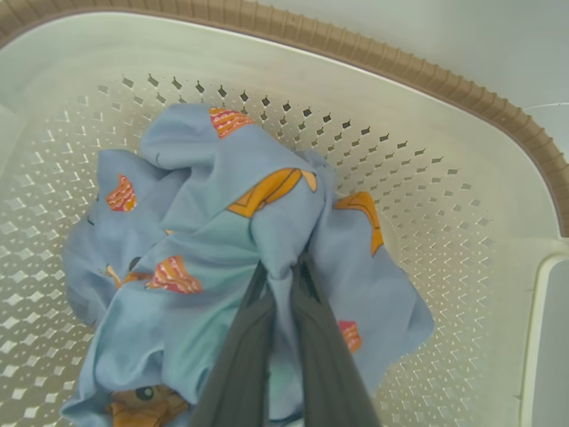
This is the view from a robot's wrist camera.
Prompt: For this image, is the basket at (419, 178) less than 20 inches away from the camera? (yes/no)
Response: yes

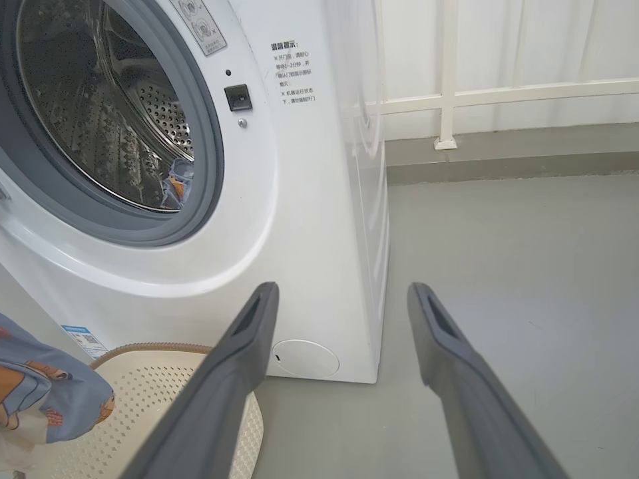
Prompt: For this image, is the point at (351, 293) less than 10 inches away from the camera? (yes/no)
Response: no

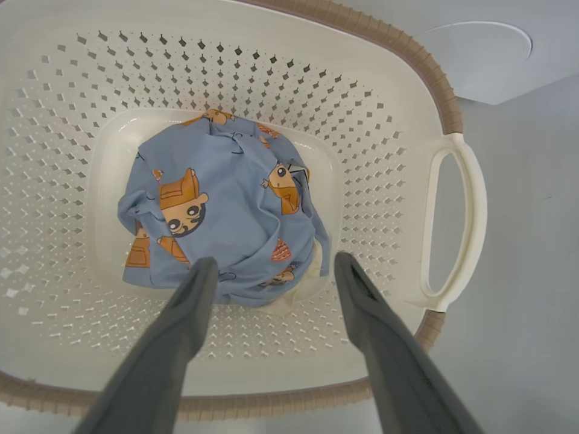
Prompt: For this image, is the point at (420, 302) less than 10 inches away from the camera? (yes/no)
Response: yes

